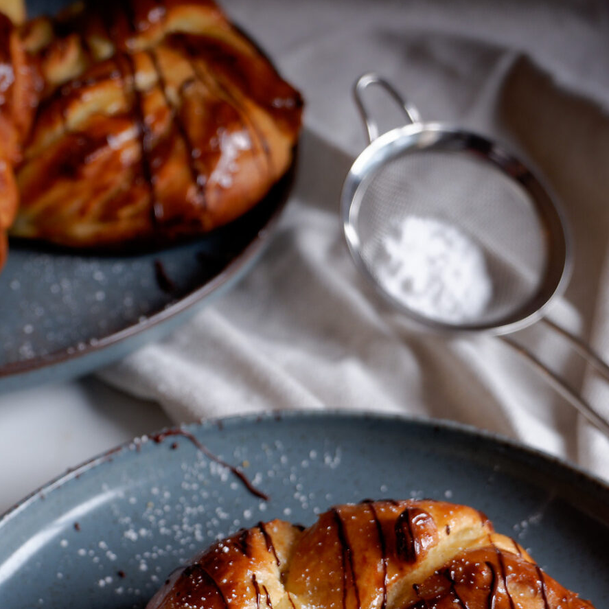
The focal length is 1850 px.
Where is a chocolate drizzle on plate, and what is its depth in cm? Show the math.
Location: (213, 457)
Edges: (163, 428), (269, 498)
Apparent size = √((269 − 163)² + (498 − 428)²) = 127 px
Physical size ≈ 3.0 cm
Depth = focal length × physical size / apparent size = 1850 × 3.0 / 127 = 43.7 cm
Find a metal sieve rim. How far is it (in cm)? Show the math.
Location: (483, 154)
Edges: (364, 149), (564, 288)
Apparent size = √((564 − 364)² + (288 − 149)²) = 244 px
Physical size ≈ 6.9 cm
Depth = focal length × physical size / apparent size = 1850 × 6.9 / 244 = 52.3 cm
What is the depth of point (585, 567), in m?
0.423
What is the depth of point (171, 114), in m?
0.485
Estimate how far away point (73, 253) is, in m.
0.489
